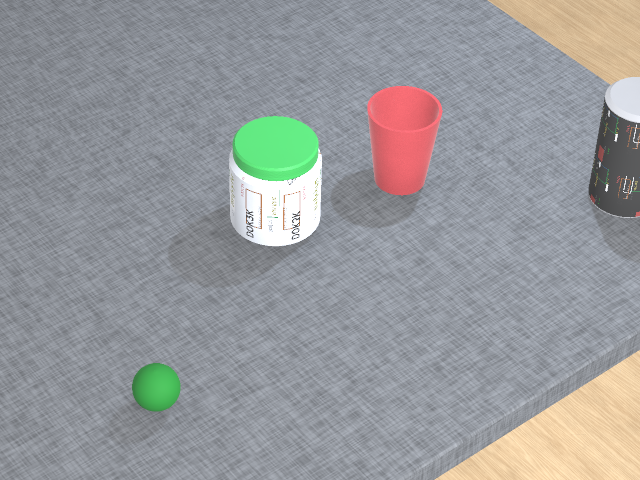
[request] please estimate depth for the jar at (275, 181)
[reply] 1.45 metres
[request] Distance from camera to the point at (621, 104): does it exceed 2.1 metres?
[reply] nope
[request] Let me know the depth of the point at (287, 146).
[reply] 1.46 metres
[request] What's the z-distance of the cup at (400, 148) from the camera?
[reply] 1.51 metres
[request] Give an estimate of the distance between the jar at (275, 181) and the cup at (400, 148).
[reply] 0.13 metres
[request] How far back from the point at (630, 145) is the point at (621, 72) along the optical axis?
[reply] 1.50 metres
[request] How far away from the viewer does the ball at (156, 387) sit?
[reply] 1.33 metres
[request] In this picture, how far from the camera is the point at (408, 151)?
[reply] 1.51 metres
